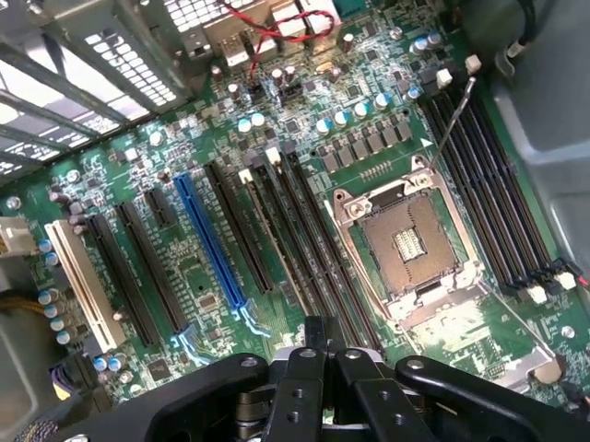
(1) Give me the depth of point [182, 336].
Solution: 22.0 cm
(2) Tell me the distance between the camera and the CPU socket located at [406, 244].
Solution: 23.7 cm
(3) what is distance of point [388, 283] to the camera
Solution: 23.4 cm
(4) Could you estimate how far point [22, 261] is from the camera?
Solution: 23.1 cm
(5) For the log: distance between the CPU socket located at [406, 244] and point [252, 13]?
Solution: 16.8 cm
(6) Distance between point [313, 230] and point [388, 283] please
Solution: 5.9 cm
(7) Would point [481, 184] be more than 10 cm from the camera in this shot? Reply YES or NO.
Solution: YES
(8) When you look at this photo, can you tell me which of the two, point [527, 191] or point [252, 13], is positioned farther away from the camera that took it?
Solution: Point [527, 191]
